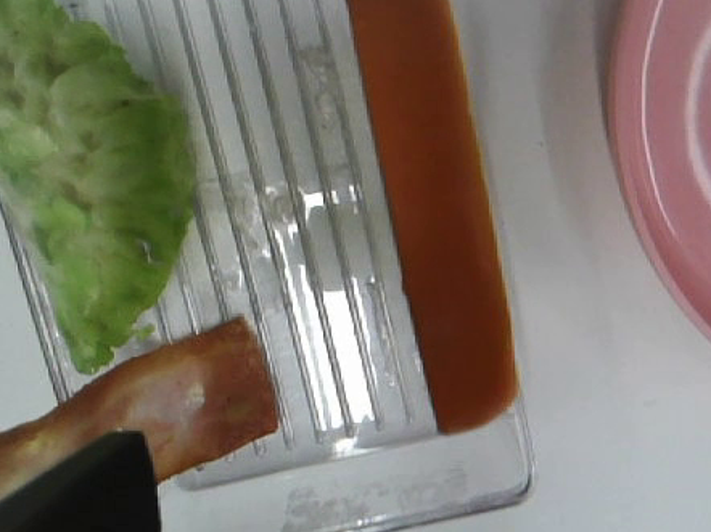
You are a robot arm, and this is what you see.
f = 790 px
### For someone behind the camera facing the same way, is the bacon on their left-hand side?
Yes

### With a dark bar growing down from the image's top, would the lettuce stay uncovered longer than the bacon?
No

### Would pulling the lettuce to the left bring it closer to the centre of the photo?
No

